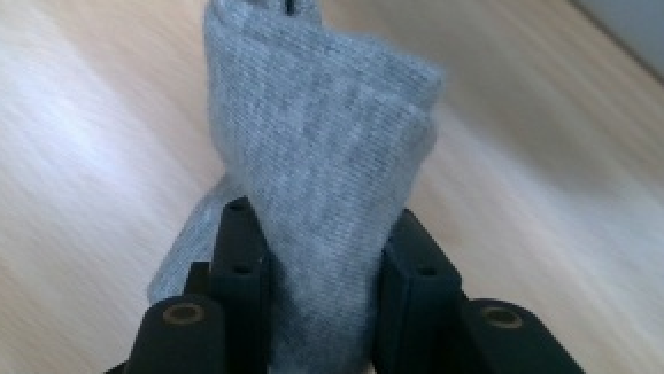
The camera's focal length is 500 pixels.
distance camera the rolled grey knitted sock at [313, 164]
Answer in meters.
0.077 meters
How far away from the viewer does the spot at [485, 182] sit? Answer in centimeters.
14.5 centimeters
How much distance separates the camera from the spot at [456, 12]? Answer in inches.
5.7 inches
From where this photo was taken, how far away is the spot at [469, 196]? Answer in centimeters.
14.5 centimeters
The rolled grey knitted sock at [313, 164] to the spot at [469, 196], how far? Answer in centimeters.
7.9 centimeters
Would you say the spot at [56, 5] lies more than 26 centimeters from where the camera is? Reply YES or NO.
NO
